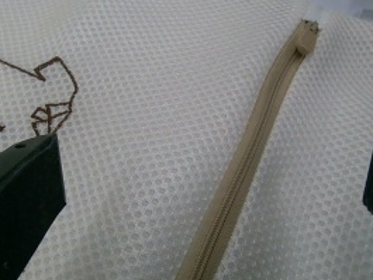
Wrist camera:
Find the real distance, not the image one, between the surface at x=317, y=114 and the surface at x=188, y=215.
approx 3.7 inches

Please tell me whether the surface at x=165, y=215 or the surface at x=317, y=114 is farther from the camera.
The surface at x=317, y=114 is more distant.

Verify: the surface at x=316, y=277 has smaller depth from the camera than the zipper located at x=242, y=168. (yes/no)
yes

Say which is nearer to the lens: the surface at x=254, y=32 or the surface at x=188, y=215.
the surface at x=188, y=215

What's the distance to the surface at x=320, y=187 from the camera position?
5.9 inches.

